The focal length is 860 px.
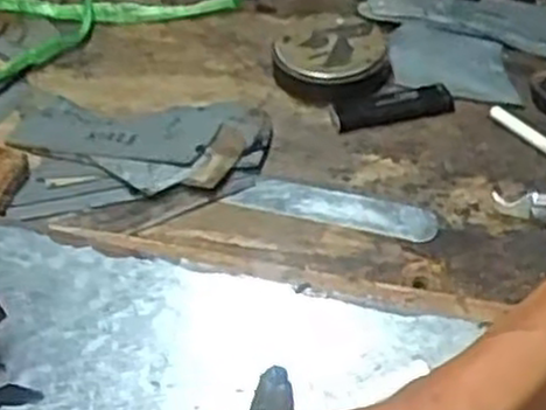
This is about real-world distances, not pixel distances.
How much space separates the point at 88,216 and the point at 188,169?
65 mm

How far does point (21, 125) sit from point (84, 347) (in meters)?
0.216

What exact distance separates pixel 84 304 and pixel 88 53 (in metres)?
0.255

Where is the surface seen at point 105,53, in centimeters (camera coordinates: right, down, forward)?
(-11.7, -10.5, 63.5)

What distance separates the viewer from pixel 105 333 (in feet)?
1.373

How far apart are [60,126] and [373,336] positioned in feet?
0.896

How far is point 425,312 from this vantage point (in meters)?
0.415

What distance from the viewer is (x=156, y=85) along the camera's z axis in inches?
23.80

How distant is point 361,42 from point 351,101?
41mm

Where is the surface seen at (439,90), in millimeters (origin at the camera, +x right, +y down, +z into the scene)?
(110, -75, 574)

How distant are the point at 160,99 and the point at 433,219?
20.7 cm

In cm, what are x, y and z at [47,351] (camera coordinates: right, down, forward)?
(-10.7, 7.0, 41.4)

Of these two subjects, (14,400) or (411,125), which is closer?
(14,400)

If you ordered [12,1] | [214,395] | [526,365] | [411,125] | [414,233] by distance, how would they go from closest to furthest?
[526,365], [214,395], [414,233], [411,125], [12,1]

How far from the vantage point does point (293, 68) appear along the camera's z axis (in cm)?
57.9

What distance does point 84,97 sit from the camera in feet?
1.967

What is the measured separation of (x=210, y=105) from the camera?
58.0 centimetres

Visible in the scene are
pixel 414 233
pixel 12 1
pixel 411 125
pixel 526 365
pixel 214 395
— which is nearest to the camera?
pixel 526 365

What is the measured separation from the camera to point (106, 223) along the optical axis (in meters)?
0.508

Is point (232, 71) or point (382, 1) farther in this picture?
point (382, 1)

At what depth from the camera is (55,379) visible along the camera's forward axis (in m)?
0.401

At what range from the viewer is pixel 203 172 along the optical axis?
528 mm

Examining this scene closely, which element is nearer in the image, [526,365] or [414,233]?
[526,365]
